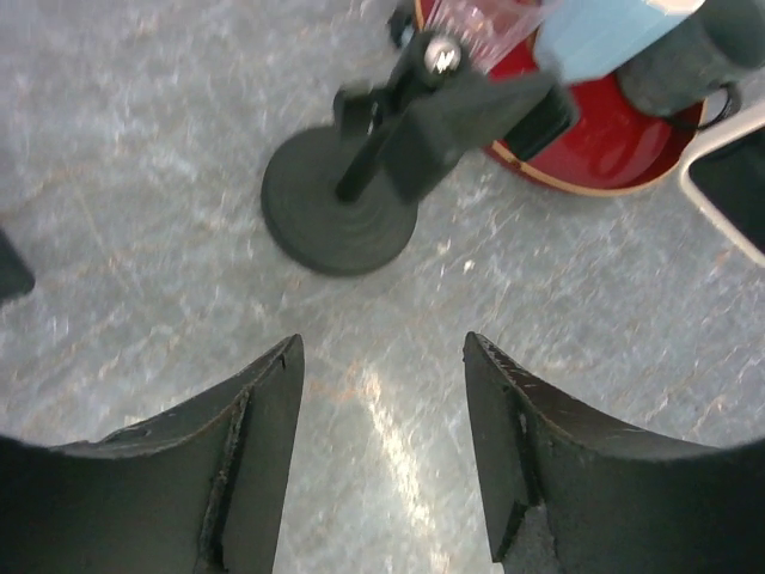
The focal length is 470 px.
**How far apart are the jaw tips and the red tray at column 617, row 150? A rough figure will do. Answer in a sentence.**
The Euclidean distance from the gripper fingertips to the red tray at column 617, row 150 is 38 centimeters.

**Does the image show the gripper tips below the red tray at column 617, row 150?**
Yes.

